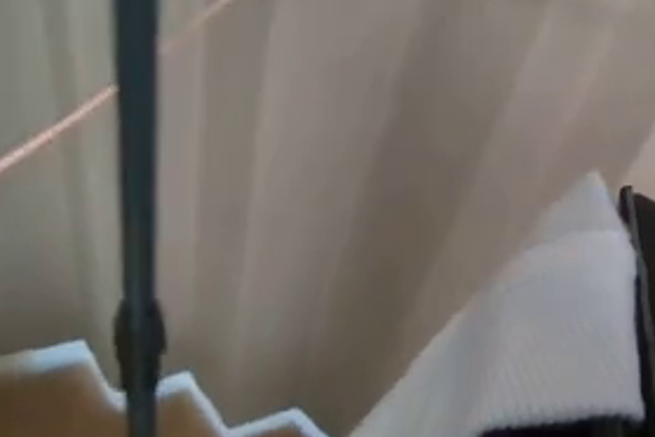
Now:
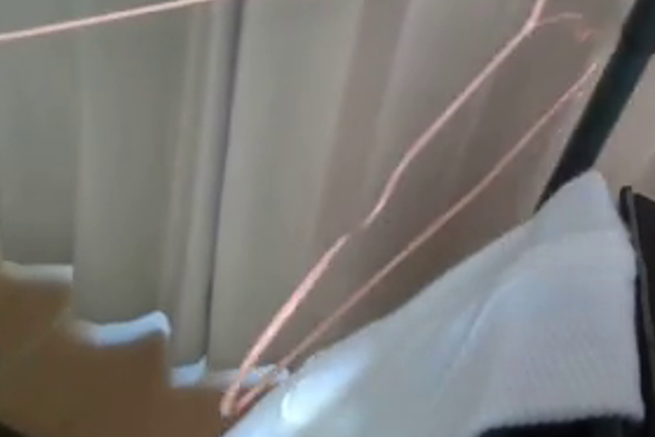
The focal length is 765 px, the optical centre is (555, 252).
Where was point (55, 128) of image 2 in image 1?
out of view
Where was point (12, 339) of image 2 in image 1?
out of view
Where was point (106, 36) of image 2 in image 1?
out of view
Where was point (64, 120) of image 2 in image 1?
out of view
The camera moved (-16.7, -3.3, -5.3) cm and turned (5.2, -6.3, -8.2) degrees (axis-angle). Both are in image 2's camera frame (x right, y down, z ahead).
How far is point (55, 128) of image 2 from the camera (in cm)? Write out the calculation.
Same point in image 1: out of view, so can't triangulate
Depth by eye ≈ 117.7 cm
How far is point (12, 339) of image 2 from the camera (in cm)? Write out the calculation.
Same point in image 1: out of view, so can't triangulate
Depth by eye ≈ 130.0 cm
